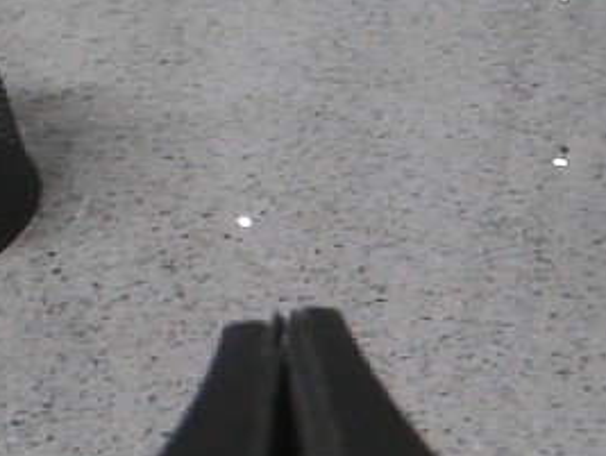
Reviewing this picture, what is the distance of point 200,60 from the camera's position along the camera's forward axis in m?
0.481

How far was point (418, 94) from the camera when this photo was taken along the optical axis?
45.1 centimetres

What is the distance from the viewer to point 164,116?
17.92 inches

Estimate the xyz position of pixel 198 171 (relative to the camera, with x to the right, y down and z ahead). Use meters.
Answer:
(-0.040, -0.022, 0.430)

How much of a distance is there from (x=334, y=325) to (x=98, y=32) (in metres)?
0.414

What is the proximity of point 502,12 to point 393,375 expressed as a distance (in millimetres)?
201

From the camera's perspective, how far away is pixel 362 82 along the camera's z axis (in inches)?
18.11

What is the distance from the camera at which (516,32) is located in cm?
47.4

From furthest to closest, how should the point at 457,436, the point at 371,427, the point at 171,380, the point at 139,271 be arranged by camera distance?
the point at 139,271
the point at 171,380
the point at 457,436
the point at 371,427

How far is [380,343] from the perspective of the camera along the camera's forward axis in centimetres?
36.5

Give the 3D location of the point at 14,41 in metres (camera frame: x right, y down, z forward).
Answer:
(-0.132, -0.085, 0.501)

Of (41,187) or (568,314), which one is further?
(41,187)

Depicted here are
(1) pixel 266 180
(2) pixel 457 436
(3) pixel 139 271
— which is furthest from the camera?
(1) pixel 266 180

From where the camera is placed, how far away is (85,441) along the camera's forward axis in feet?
1.143

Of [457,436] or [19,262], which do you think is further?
[19,262]

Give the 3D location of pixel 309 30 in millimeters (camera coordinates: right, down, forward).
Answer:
(3, -88, 489)

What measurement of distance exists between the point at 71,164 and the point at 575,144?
19.5 cm

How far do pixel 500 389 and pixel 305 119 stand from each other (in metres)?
0.147

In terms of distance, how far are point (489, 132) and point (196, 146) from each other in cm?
11.5

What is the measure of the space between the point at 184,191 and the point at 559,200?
0.138m

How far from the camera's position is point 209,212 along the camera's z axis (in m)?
0.413

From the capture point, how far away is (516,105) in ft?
1.447

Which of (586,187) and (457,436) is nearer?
(457,436)
